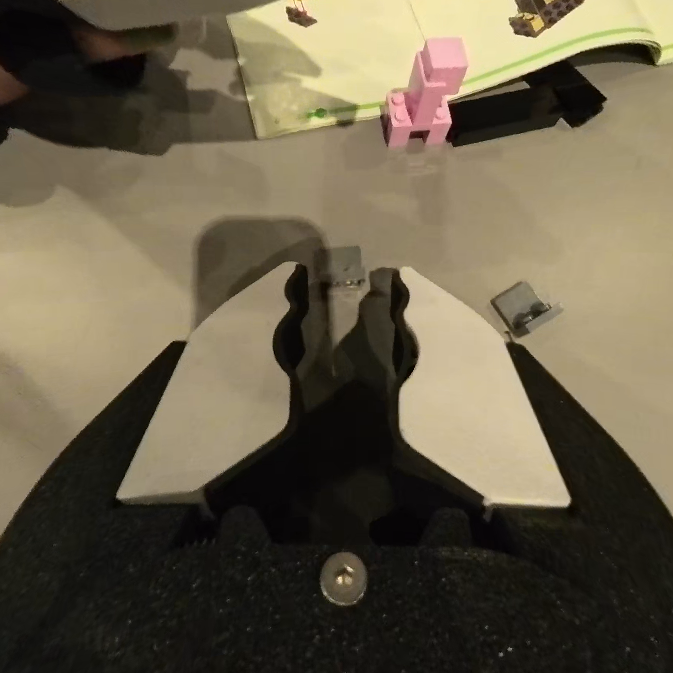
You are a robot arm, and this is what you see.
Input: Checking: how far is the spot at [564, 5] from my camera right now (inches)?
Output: ~6.3 in
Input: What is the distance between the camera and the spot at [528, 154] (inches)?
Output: ~6.5 in
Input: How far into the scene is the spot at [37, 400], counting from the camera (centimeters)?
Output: ~14.1 cm
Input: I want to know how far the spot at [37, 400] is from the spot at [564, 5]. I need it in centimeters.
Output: ~26.0 cm
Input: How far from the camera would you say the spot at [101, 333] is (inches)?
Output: ~5.7 in
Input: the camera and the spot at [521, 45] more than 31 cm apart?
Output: no
